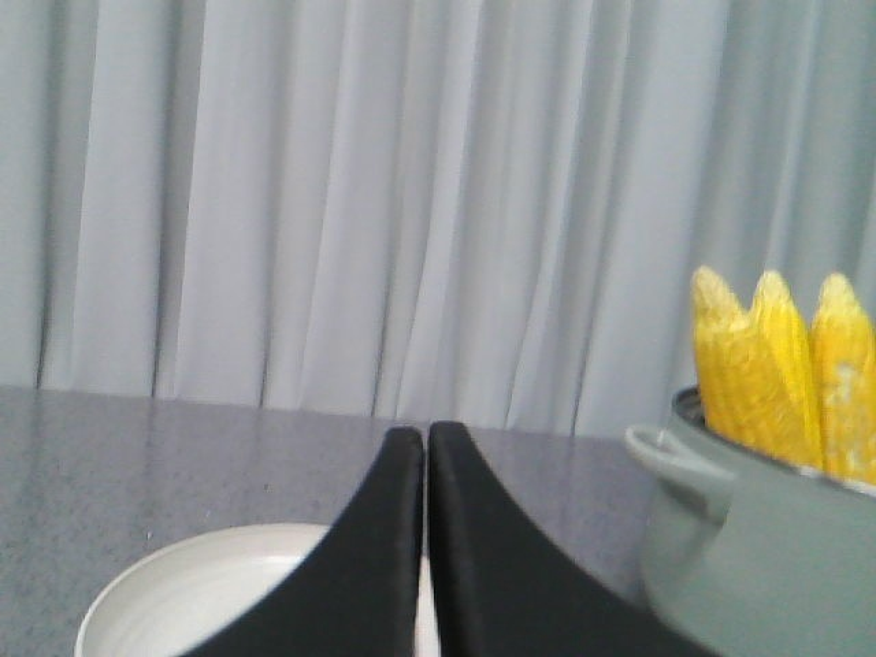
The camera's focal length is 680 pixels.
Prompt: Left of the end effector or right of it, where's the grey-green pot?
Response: right

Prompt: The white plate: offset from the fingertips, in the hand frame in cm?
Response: left 12.8 cm, then down 21.1 cm, then forward 18.6 cm

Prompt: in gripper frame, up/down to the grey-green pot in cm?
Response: down 16.0 cm

